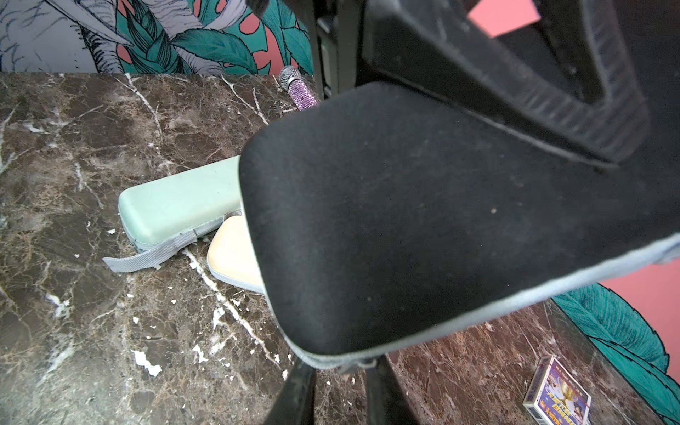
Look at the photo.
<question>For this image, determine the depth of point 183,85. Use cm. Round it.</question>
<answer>45 centimetres</answer>
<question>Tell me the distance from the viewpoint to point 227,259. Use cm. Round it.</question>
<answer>25 centimetres</answer>
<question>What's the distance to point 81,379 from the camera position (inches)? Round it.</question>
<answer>8 inches</answer>
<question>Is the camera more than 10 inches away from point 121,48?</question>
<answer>yes</answer>
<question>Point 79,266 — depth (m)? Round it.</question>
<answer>0.25 metres</answer>
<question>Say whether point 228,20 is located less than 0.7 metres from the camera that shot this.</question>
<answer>yes</answer>
